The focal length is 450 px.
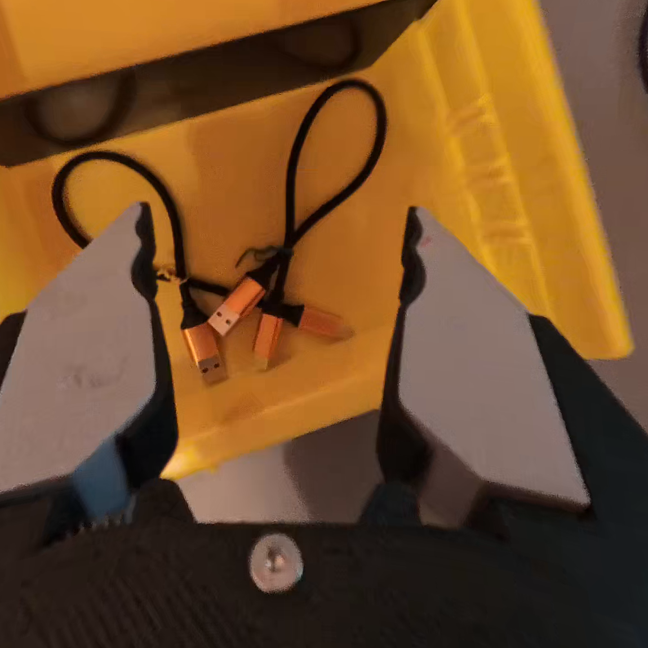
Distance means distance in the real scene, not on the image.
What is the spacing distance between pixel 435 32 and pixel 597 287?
0.360 feet

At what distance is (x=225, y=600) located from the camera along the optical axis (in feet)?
0.17

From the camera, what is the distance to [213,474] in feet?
0.80

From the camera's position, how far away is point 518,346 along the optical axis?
0.286 ft

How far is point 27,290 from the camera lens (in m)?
0.19

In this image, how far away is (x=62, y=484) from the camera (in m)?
0.06

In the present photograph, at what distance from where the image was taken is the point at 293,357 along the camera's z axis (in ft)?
0.77

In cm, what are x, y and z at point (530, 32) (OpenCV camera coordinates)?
(6.2, -9.0, 13.1)

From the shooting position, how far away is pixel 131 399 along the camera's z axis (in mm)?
73

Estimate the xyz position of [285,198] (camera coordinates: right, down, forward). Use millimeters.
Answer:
(-21, -65, 221)

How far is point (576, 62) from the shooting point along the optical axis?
0.792 ft

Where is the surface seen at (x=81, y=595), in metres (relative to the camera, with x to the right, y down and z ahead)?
(-0.026, 0.027, 0.051)

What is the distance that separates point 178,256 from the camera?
212mm
